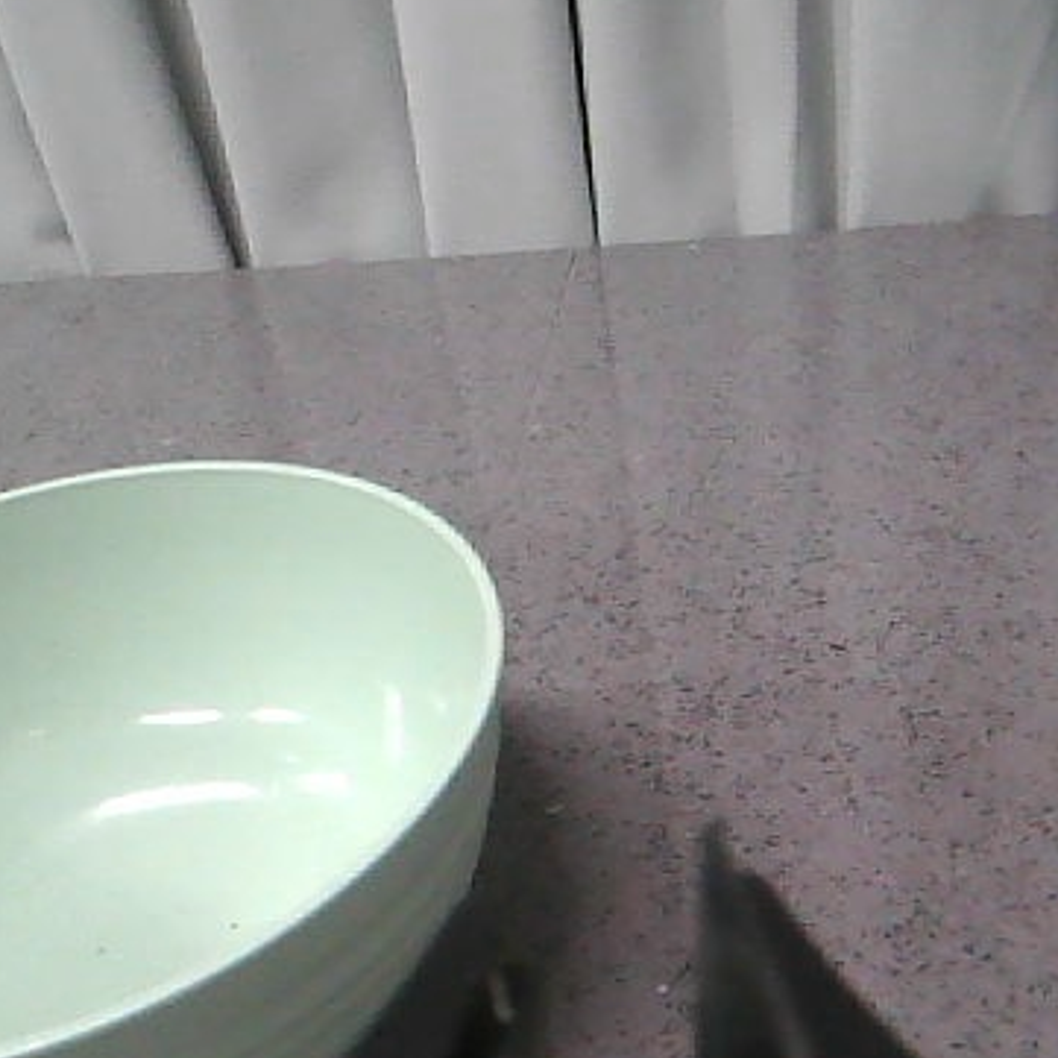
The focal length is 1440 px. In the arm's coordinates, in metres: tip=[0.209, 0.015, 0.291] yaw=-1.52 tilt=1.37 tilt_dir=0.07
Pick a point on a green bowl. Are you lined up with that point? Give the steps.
Green bowl: pixel (39, 813)
Where the gripper would land, going straight down: below the picture
Offset right in the picture ~ -0.173 m
Offset up in the picture ~ 0.220 m
Picture right, in the arm's axes = (cos(yaw), sin(yaw)) = (cos(-1.52), sin(-1.52)) = (0.051, -0.999)
Picture up, in the arm's axes = (-sin(yaw), cos(yaw)) = (0.999, 0.051)
Move = offset right * picture right + offset up * picture up = -0.173 * (0.051, -0.999) + 0.220 * (0.999, 0.051) = (0.211, 0.184) m
Target = tip + move = (0.209, 0.015) + (0.211, 0.184) = (0.420, 0.199) m
Distance to move = sqrt(0.211**2 + 0.184**2) = 0.280 m
Lined up (within 0.02 m)? 0.280 >= 0.02, so no
